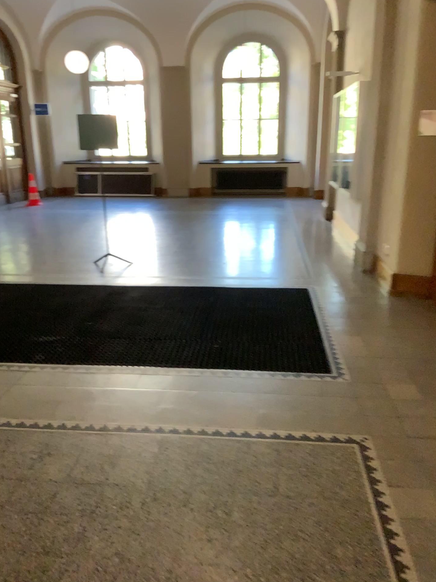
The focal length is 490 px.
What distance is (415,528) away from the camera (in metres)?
2.04

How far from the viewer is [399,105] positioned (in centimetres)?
472

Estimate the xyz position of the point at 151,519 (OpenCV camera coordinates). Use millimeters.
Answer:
(-280, 960, 2080)

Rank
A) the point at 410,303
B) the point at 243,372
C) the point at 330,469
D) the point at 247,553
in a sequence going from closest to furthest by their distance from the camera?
the point at 247,553
the point at 330,469
the point at 243,372
the point at 410,303

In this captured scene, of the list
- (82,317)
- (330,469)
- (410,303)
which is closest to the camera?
(330,469)

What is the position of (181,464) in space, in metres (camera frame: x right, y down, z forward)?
(-0.18, 0.85, 2.43)

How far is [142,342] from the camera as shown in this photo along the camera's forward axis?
3.83 m

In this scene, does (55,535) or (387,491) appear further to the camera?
(387,491)

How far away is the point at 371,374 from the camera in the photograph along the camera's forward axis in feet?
10.8

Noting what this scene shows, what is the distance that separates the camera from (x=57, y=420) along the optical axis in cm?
279

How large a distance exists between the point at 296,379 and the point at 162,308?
171 cm

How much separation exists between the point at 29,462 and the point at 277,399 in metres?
1.42

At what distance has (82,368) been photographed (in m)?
3.44

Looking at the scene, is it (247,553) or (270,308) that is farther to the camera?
(270,308)

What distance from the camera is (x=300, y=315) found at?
438 centimetres

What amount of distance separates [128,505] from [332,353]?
197cm

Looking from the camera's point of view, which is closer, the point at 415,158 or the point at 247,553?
the point at 247,553

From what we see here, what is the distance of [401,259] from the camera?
15.9ft

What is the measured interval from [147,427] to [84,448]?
35 centimetres

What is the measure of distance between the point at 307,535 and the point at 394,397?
1.30 m

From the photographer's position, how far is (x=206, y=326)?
4.14 metres

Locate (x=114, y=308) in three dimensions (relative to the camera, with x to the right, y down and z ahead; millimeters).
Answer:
(-956, 158, 4555)

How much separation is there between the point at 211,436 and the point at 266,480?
434 mm
